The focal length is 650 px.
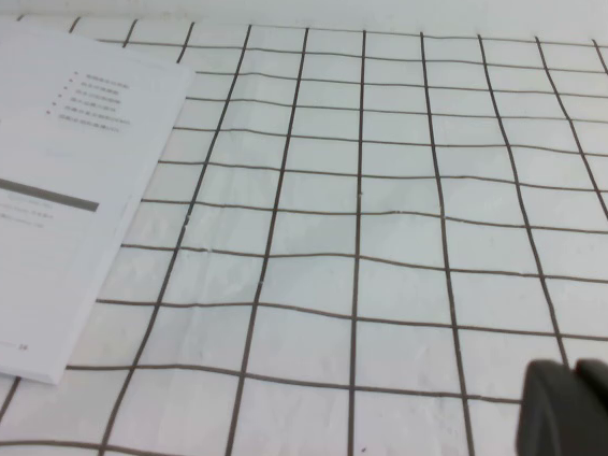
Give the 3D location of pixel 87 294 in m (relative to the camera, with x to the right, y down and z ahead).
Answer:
(-0.107, 0.033, 0.324)

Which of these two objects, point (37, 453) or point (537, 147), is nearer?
point (37, 453)

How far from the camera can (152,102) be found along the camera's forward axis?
0.455 metres

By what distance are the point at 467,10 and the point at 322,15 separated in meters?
0.126

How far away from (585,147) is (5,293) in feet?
1.241

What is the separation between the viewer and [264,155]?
0.432 meters

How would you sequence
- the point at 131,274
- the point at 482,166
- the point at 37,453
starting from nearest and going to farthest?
the point at 37,453
the point at 131,274
the point at 482,166

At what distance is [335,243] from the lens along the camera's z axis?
36.9 cm

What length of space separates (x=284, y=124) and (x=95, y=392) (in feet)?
0.787

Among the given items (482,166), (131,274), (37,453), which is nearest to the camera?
(37,453)

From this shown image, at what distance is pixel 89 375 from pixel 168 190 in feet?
0.447

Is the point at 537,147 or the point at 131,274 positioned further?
the point at 537,147

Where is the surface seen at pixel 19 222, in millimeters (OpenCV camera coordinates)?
(-147, -3, 342)

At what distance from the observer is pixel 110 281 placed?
0.336 meters

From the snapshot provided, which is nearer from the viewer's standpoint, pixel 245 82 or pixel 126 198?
pixel 126 198

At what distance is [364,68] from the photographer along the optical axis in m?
0.526

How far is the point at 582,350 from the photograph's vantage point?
0.324 meters

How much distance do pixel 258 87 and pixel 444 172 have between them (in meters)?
0.162

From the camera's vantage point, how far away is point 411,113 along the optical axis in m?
0.481

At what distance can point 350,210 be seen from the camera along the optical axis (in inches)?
15.47

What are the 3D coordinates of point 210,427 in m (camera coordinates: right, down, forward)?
(-0.040, 0.085, 0.278)

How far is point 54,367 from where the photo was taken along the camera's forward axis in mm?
294

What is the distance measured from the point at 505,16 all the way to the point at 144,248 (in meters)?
0.394
